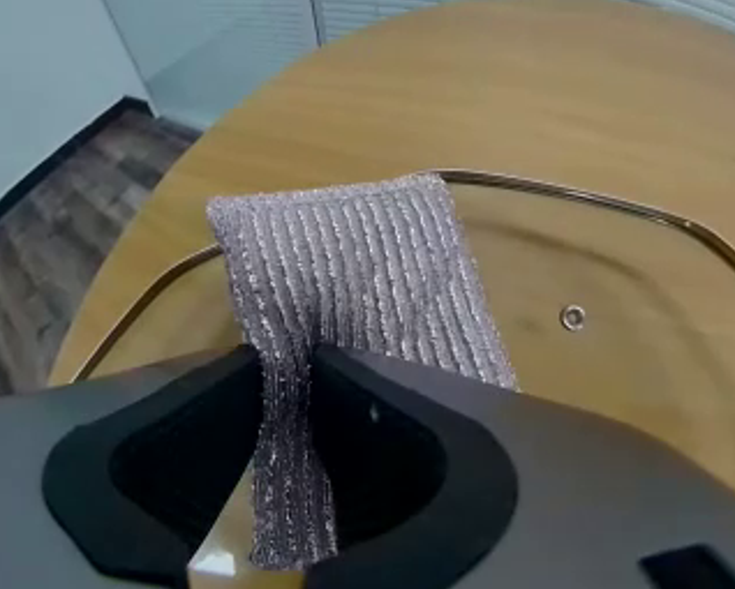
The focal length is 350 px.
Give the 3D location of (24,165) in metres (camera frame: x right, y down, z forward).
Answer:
(-1.593, -0.492, 1.066)

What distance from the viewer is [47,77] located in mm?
898

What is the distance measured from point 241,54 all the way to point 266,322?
1062 millimetres

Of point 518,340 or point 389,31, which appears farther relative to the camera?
point 389,31

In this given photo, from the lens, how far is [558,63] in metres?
0.285

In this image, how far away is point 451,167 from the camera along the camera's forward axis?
8.96 inches

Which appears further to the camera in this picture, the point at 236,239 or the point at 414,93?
the point at 414,93

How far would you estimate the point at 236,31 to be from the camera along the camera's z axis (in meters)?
0.753

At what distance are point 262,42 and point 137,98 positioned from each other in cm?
104.8

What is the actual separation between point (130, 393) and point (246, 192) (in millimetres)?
182

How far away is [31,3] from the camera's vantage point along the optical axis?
0.628m

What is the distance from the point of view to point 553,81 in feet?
0.884

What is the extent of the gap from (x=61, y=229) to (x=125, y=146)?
50.0cm

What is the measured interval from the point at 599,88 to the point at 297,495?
0.369 meters

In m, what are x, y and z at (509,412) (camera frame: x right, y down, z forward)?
(0.032, 0.028, 0.083)

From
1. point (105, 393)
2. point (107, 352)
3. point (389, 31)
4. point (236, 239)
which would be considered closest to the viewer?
point (105, 393)

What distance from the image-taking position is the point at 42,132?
1047 mm

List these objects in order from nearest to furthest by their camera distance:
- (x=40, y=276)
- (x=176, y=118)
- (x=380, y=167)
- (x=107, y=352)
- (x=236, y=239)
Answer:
(x=236, y=239) → (x=107, y=352) → (x=380, y=167) → (x=40, y=276) → (x=176, y=118)

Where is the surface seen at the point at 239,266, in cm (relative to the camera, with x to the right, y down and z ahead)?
(-4.1, -0.8, 11.0)

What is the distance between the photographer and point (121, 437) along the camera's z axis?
0.189 feet

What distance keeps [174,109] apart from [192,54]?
1.454 feet

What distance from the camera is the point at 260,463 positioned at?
118mm

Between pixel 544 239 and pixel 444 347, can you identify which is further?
pixel 544 239
